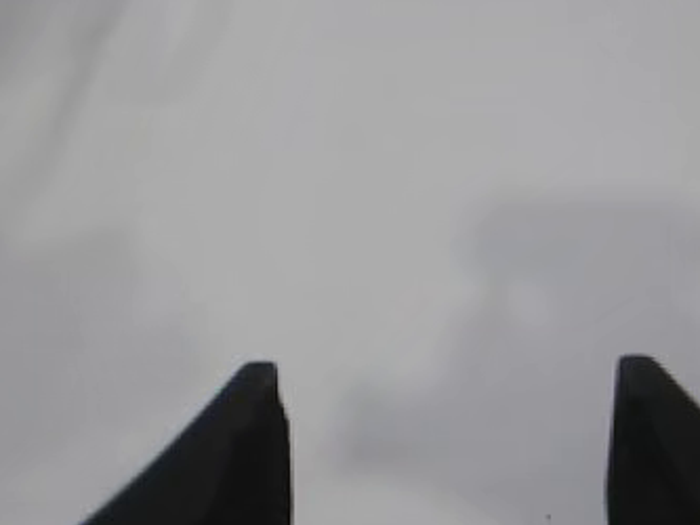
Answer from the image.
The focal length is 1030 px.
What is the distance between the camera and the point at (x=398, y=435)?

0.381 meters

the point at (x=297, y=114) further than 0.62 meters from cam

No

Say whether the point at (x=364, y=496) is located less than 0.2 meters from the camera that shot this.

No

What's the depth to the point at (x=150, y=267)?

0.423 meters

In this image, is the point at (x=24, y=410) over 0.6 meters away from the camera?

No

depth of the point at (x=202, y=288)

0.417 meters

What's the spatial distance between the point at (x=202, y=288) and the point at (x=24, y=410)?

0.077 meters

